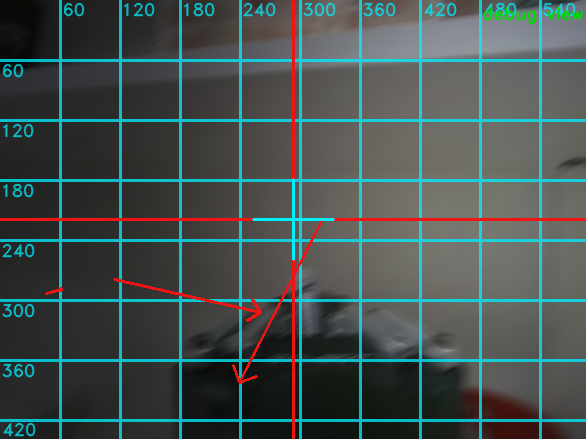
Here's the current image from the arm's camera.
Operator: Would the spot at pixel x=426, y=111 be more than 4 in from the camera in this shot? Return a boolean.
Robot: true
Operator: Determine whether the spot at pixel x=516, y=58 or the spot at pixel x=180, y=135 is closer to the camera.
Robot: spot at pixel x=516, y=58
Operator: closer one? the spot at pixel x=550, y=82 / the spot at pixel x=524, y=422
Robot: spot at pixel x=550, y=82
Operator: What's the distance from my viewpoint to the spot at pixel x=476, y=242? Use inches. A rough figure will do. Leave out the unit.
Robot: 14
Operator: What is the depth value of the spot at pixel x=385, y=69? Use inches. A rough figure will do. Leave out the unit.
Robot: 7
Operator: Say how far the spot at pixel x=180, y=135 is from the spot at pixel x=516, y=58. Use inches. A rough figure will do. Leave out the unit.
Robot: 10
